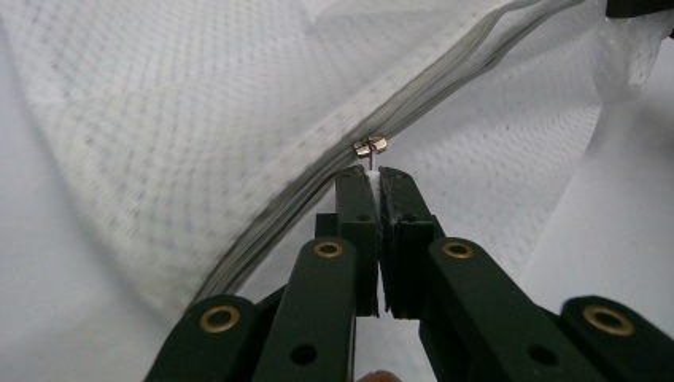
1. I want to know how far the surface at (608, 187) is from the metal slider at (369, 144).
18.1 centimetres.
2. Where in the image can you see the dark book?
The camera can't see the dark book from here.
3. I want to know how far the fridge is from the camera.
I can't tell, because I don't see any fridge.
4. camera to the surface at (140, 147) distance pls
13.2 centimetres.
